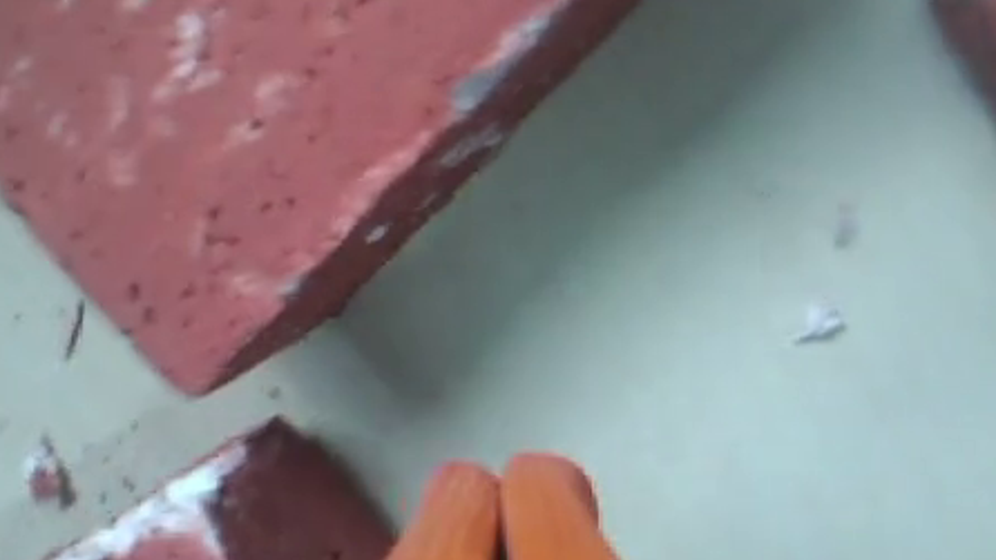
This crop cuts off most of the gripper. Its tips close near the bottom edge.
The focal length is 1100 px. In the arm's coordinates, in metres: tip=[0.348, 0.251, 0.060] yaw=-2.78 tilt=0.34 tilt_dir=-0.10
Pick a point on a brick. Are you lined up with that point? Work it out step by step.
Brick: pixel (228, 12)
Going straight down, the gripper lands at: (631, 356)
Offset right in the image ≈ -0.049 m
Offset up in the image ≈ 0.056 m
Image right, in the arm's axes = (cos(yaw), sin(yaw)) = (cos(-2.78), sin(-2.78)) = (-0.935, -0.354)
Image up, in the arm's axes = (-sin(yaw), cos(yaw)) = (0.354, -0.935)
Move = offset right * image right + offset up * image up = -0.049 * (-0.935, -0.354) + 0.056 * (0.354, -0.935) = (0.066, -0.035) m
Goal = tip + move = (0.348, 0.251) + (0.066, -0.035) = (0.414, 0.216) m
Length of the move = sqrt(0.066^2 + (-0.035)^2) = 0.075 m
Lined up (within 0.02 m)? 0.075 >= 0.02, so no
